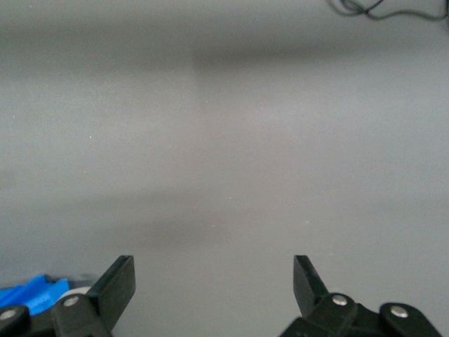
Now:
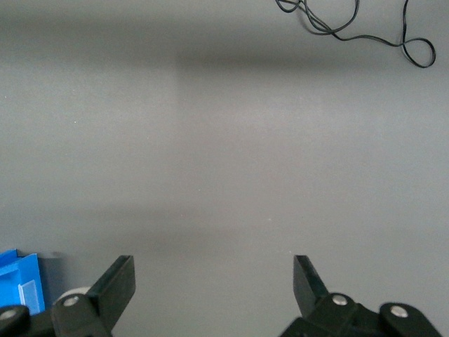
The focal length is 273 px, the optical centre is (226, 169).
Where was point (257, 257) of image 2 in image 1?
hidden
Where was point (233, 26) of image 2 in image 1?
[253, 15]
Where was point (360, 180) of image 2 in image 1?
[402, 172]
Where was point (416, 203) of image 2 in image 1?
out of view
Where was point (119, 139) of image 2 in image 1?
[139, 151]
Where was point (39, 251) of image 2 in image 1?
[68, 274]
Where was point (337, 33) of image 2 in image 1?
[371, 11]
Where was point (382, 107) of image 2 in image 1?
[424, 91]
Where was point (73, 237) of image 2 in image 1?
[101, 257]
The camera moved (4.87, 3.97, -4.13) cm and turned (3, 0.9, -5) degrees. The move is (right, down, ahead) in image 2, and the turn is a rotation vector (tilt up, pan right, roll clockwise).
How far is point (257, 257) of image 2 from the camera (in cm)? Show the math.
Match in image 1: hidden, so can't triangulate
Depth by eye: about 59.1 cm
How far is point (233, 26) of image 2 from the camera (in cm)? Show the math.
Match in image 1: (253, 15)
Lens distortion: small
Corrected for the turn = (253, 15) rotated by (-3, -0.9, 5) degrees = (260, 36)
Disparity in x = 260 - 233 = 27 px
Pixels from centre = 260 - 226 = 34 px
Depth = (focal length * move right - pixels from centre * move ahead) / disparity = (273 * 4.87 - 34 * (-4.13)) / 27 = (1329.51 - (-140.42)) / 27 = 1469.93 / 27 = 54.4 cm
